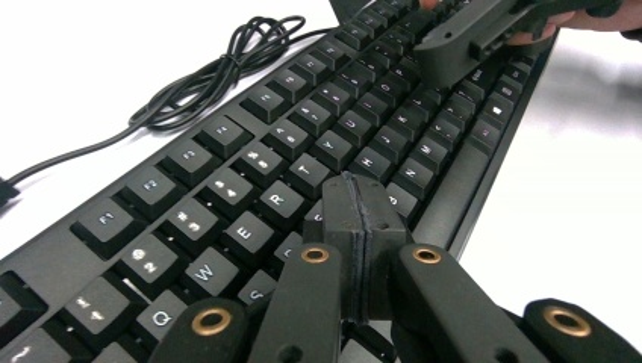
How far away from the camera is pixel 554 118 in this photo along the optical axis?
8.95 inches

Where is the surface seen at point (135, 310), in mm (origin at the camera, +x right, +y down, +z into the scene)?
(-59, 41, 104)

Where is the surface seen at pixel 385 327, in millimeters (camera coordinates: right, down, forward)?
(22, 49, 111)

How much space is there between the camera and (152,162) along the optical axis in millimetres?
134

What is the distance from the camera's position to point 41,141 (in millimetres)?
151

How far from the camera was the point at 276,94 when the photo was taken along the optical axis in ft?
0.535

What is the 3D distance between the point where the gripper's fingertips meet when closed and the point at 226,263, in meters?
0.048

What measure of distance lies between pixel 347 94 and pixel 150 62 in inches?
4.65

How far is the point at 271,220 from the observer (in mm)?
129

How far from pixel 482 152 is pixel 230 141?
12.8cm

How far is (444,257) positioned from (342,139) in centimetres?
9.8

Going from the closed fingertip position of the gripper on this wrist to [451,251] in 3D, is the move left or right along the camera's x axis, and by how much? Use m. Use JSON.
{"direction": "right", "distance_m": 0.046}

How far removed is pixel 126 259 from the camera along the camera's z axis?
10.9 centimetres

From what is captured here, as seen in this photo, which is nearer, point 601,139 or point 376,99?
point 376,99

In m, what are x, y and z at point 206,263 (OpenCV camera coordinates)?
(-0.040, 0.029, 0.114)

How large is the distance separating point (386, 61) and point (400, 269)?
0.162 m

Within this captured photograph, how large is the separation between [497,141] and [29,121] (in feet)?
0.780

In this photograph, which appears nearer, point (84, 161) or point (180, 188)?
point (180, 188)

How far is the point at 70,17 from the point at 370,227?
237 mm

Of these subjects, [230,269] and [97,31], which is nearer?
[230,269]

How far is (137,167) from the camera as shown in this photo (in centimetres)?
13.3

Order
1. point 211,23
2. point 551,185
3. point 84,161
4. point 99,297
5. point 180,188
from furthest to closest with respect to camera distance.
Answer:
1. point 211,23
2. point 551,185
3. point 84,161
4. point 180,188
5. point 99,297

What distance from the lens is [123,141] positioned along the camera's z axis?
15.9 centimetres

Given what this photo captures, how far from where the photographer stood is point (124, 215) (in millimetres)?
117

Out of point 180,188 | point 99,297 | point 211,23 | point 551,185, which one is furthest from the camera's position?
point 211,23

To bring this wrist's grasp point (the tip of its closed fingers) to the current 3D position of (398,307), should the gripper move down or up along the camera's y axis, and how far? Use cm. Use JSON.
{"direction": "down", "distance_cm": 2.0}

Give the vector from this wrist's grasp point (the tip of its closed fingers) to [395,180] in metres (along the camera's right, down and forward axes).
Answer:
(0.025, -0.008, 0.037)
